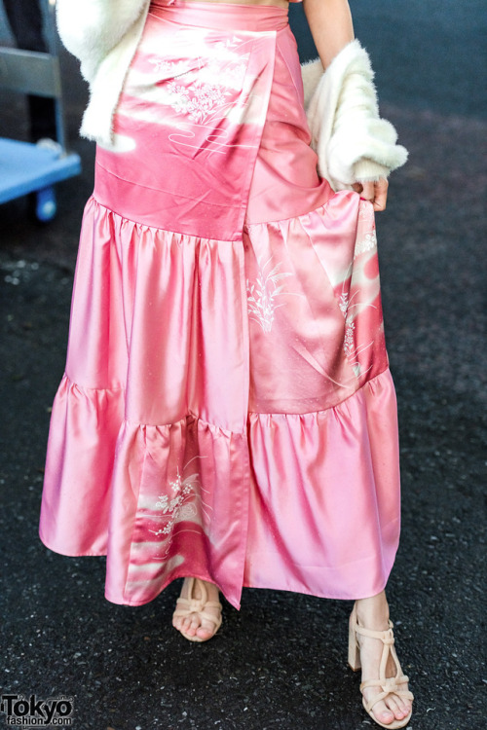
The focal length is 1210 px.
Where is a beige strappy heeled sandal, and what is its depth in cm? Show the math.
Pixel: (198, 608)
Edges: (191, 578), (205, 640)
Span in the image = √((205 - 191)² + (640 - 578)²) = 64 px
True span ≈ 10.5 cm
Depth = focal length × true span / span in the image = 1210 × 10.5 / 64 = 198.5 cm
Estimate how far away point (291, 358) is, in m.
1.76
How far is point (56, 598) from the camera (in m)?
2.06
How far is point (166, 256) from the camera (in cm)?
172.9
